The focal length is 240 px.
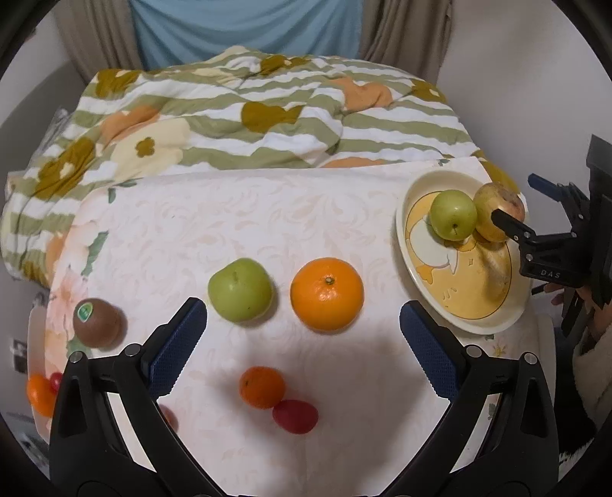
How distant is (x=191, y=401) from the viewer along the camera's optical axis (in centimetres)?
15.1

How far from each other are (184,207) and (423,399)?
0.323 meters

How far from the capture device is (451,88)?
84.3cm

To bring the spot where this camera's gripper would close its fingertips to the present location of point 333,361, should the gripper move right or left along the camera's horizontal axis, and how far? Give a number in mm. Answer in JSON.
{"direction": "right", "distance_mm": 25}

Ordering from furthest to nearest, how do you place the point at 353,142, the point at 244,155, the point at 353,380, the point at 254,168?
the point at 353,142
the point at 244,155
the point at 254,168
the point at 353,380

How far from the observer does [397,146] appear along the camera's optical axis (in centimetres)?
56.3

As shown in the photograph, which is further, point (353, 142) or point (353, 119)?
point (353, 119)

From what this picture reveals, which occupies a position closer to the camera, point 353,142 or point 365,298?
point 365,298

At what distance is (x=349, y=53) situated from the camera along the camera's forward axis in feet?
3.590

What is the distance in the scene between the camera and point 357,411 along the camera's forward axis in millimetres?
154

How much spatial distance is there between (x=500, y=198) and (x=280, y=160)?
0.397 m

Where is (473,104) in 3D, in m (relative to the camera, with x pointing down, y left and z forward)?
(-0.571, -0.745, 0.717)

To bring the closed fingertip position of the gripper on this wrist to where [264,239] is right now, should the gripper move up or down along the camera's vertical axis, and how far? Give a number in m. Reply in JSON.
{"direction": "up", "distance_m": 0.029}

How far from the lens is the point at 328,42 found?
1.028 meters

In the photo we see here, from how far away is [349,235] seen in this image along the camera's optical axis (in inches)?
9.32

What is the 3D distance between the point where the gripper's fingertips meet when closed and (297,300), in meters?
0.041

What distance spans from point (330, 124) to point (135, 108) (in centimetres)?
66.6

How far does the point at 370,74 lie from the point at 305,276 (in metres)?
0.989

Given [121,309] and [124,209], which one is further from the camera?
[124,209]

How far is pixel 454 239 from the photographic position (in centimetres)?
21.3

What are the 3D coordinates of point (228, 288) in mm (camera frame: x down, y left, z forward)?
(40, 56, 162)

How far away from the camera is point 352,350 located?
18.2 centimetres

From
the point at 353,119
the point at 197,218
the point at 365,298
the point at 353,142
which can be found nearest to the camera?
the point at 365,298

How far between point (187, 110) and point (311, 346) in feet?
2.559

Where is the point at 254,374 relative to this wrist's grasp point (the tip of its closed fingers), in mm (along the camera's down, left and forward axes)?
(69, 37, 18)

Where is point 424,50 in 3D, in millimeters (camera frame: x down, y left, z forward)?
(-1017, -667, 878)

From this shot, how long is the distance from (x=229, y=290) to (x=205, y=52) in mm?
1489
